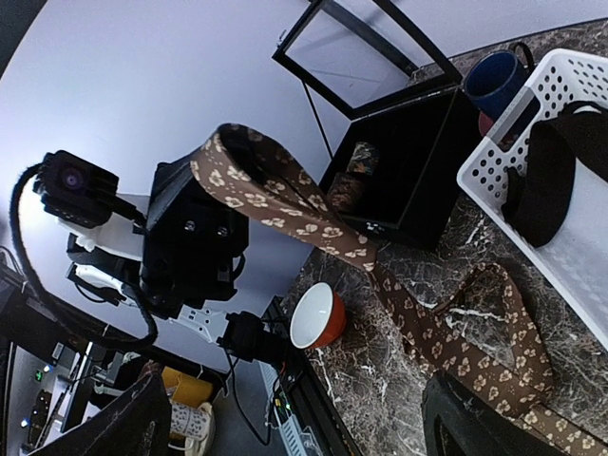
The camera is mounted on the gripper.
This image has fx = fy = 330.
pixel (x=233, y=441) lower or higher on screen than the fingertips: lower
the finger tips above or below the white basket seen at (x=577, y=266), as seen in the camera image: below
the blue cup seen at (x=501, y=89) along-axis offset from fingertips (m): 0.285
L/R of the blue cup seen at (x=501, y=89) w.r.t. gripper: right
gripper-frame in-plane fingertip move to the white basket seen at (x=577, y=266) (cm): right by 26.9, down by 4.4
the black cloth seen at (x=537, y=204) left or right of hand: right
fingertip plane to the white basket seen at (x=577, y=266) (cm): 13.0
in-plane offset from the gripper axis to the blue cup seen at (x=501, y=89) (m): right by 0.241, up by 0.103
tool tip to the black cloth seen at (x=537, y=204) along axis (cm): 19.7
